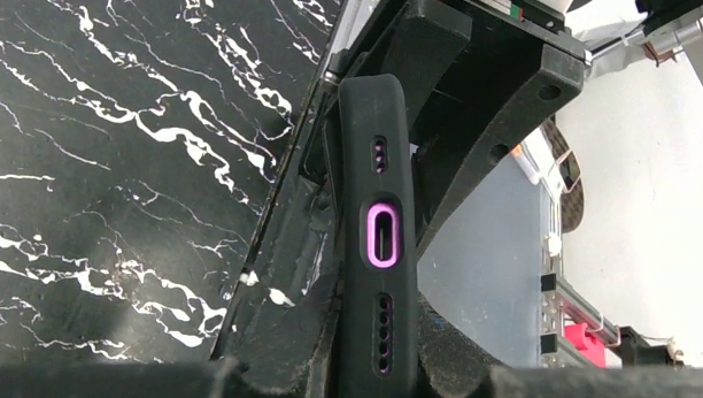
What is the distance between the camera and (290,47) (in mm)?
562

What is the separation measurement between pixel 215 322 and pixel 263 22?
324mm

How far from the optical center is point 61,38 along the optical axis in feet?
1.27

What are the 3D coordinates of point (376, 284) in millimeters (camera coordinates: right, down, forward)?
(4, 15, 85)

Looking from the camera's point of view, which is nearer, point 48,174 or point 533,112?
point 533,112

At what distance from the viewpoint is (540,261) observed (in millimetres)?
844

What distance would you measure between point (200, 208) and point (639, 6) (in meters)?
0.44

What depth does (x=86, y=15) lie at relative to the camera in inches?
16.07

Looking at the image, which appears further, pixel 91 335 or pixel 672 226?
pixel 672 226

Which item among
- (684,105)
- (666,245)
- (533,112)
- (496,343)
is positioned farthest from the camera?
(684,105)

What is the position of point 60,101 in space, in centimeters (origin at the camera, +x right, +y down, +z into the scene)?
(-21.2, -7.1, 37.2)

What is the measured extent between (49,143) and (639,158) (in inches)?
98.46

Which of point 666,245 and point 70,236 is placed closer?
point 70,236

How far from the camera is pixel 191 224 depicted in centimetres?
41.3

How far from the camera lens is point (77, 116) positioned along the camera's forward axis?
1.239 feet

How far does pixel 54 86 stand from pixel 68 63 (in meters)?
0.02

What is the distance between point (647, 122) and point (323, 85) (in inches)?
91.94

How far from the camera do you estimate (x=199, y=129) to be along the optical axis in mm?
446

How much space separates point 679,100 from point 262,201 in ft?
8.31

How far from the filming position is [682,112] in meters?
2.28

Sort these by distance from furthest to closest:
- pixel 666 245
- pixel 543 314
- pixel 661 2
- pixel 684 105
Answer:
pixel 684 105 > pixel 666 245 > pixel 543 314 > pixel 661 2

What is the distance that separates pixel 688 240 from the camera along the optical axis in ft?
6.69

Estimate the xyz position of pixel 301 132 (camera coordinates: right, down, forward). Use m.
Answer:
(-0.052, -0.070, 0.532)
